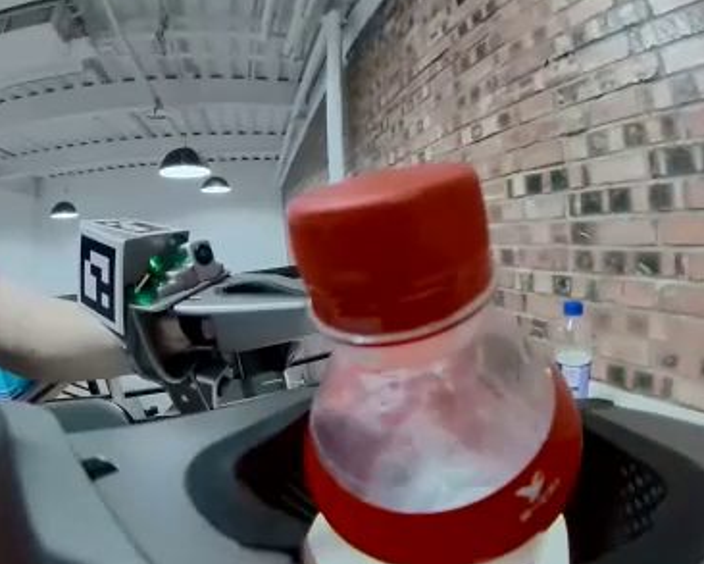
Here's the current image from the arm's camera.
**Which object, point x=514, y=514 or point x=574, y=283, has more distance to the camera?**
point x=574, y=283

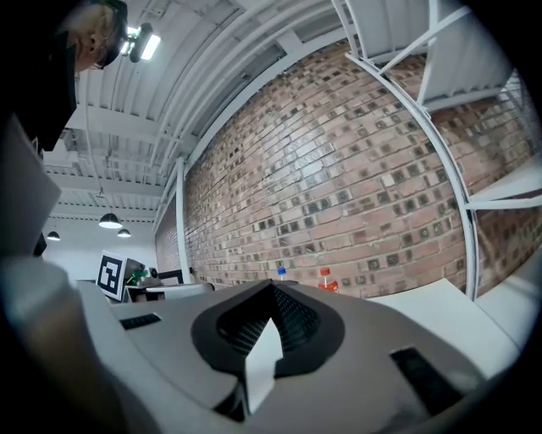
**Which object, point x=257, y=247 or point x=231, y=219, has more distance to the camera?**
point x=231, y=219

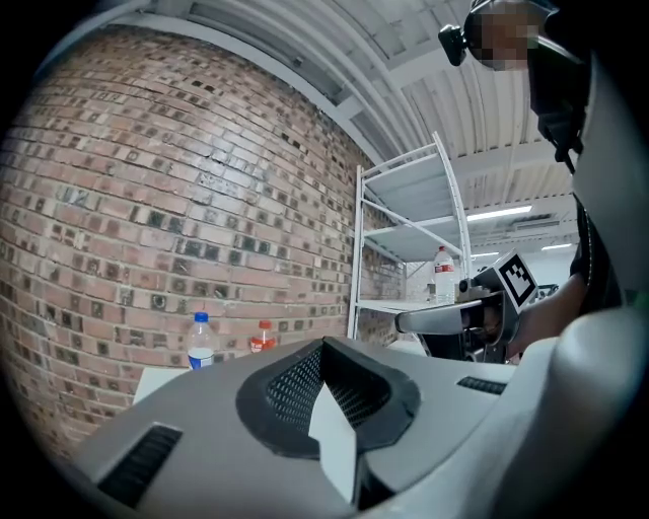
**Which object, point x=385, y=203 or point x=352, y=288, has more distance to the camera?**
point x=385, y=203

